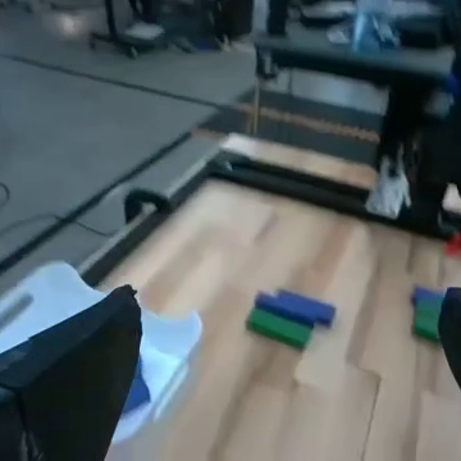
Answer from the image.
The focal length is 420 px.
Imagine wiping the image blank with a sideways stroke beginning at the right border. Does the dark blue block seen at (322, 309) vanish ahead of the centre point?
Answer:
Yes
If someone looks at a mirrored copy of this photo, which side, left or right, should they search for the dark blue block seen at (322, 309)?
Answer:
Left
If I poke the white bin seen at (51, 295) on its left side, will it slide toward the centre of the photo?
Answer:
Yes
